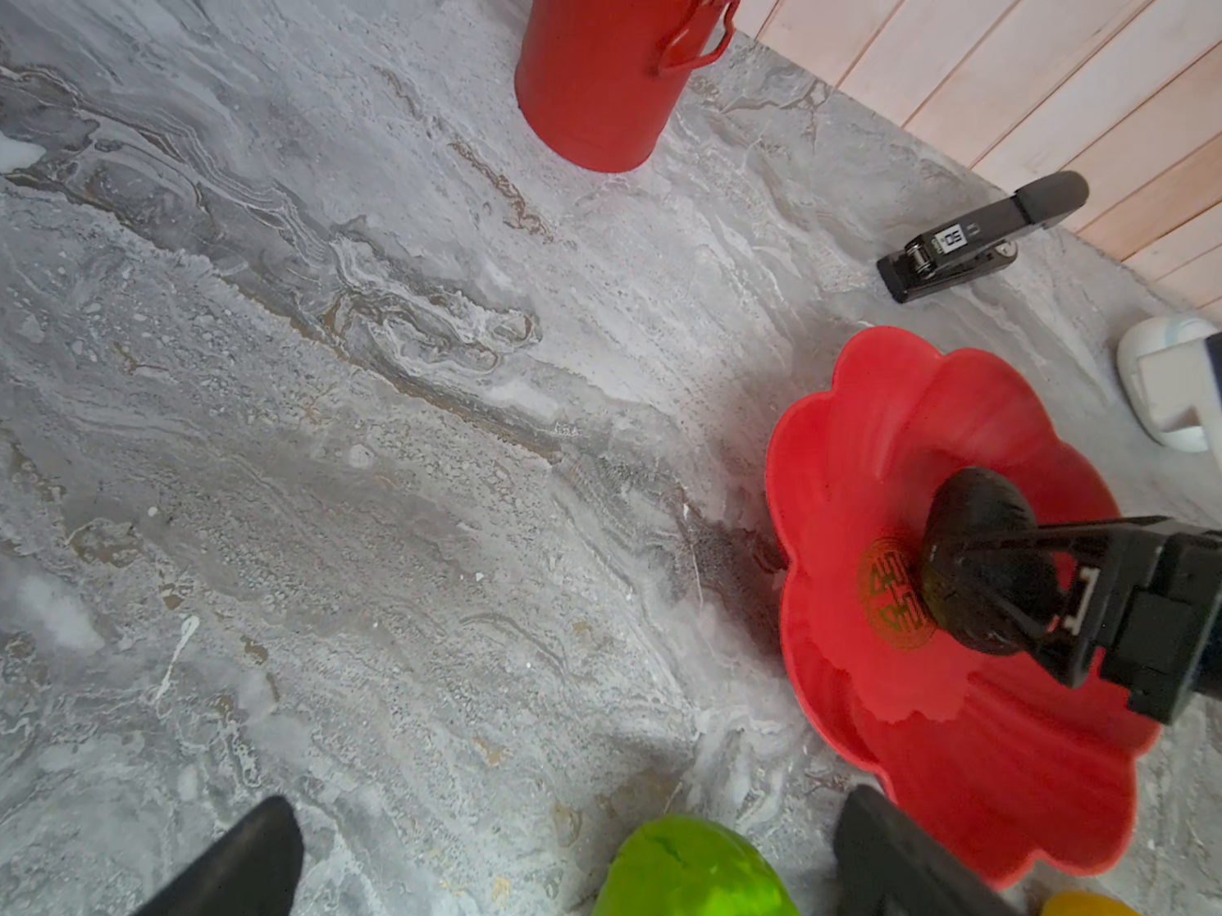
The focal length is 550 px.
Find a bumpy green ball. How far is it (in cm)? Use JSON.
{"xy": [694, 913], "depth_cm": 17.9}
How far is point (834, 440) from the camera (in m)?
0.288
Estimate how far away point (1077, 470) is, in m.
0.311
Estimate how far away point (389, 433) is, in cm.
24.1
